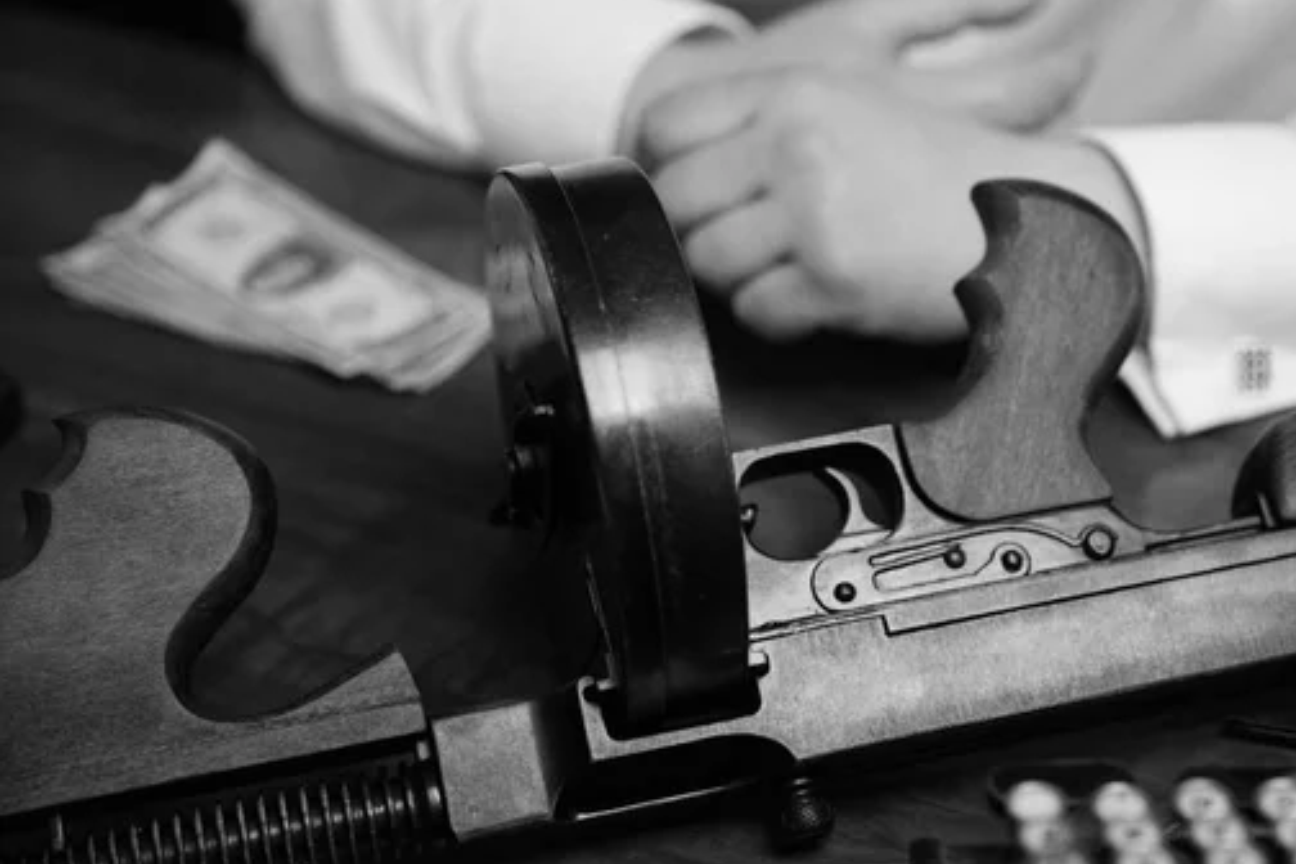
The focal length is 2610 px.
Camera-to-shirt cuff @ 1240,273 range, in centimetres? -> 86cm.
Where along the depth axis is the banknote @ 276,276, counting from the camera, in centimetres? -> 93cm.
Tell me if the banknote @ 276,276 would slide into a 10cm opening without touching the sides. -> Yes.
Length of the banknote @ 276,276 (longest side), in centimetres? -> 14cm.
